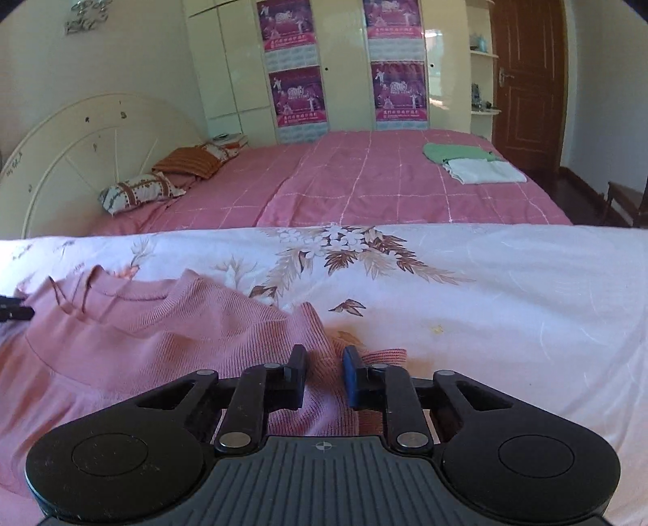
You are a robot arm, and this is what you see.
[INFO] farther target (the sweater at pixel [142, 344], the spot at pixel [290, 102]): spot at pixel [290, 102]
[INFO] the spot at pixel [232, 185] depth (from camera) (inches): 51.3
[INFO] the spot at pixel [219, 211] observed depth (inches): 42.9
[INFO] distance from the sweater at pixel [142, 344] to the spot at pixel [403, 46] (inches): 89.3
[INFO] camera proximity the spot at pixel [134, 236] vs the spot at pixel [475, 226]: spot at pixel [475, 226]
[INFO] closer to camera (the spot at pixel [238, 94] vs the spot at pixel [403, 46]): spot at pixel [403, 46]
